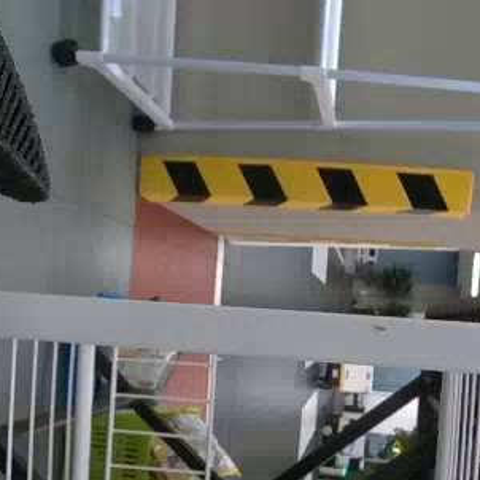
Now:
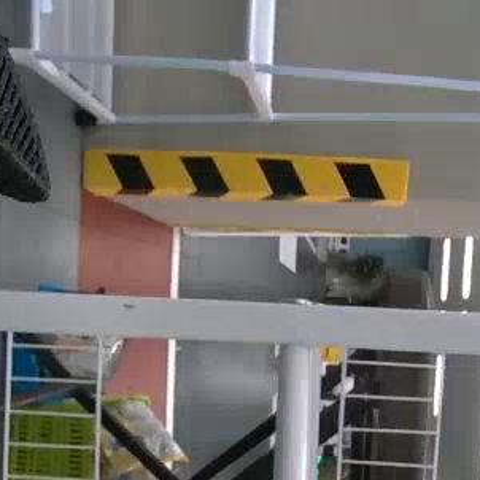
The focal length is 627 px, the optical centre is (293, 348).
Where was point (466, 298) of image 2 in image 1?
out of view
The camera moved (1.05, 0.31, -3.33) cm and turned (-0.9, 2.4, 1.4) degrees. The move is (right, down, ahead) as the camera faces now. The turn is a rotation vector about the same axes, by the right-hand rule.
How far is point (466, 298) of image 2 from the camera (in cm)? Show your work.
In image 1: out of view, so can't triangulate
Depth ≈ 727.1 cm
